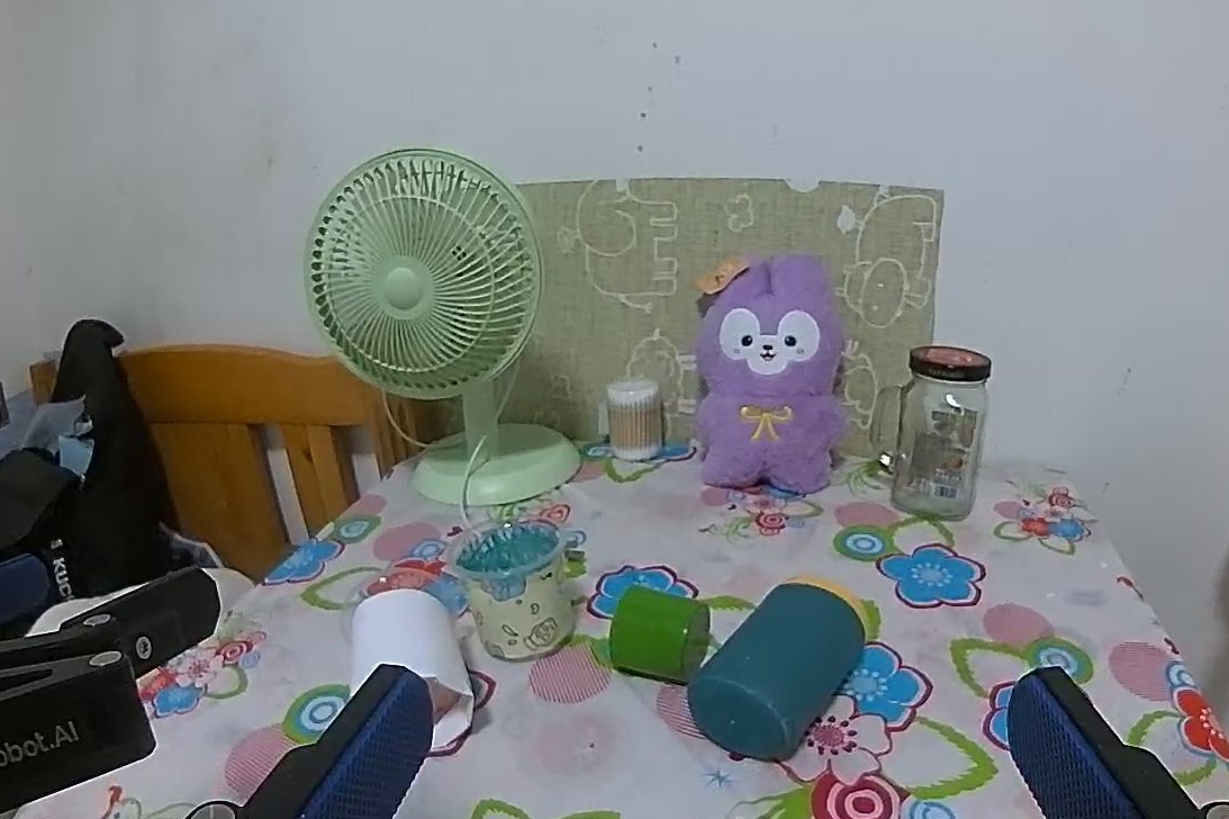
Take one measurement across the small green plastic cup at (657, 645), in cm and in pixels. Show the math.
True size ≈ 5.3 cm
Opposite edges: (649, 678), (670, 593)
Size in pixels = √((670 - 649)² + (678 - 593)²) = 88 px
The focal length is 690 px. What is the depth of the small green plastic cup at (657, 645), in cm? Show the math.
Depth = focal length · true size / size in pixels = 690 · 5.3 / 88 = 41.6 cm
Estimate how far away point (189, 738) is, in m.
0.317
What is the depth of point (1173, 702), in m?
0.358
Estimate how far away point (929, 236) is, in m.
0.640
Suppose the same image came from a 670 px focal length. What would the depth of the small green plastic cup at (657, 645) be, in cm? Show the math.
Depth = focal length · true size / size in pixels = 670 · 5.3 / 88 = 40.4 cm
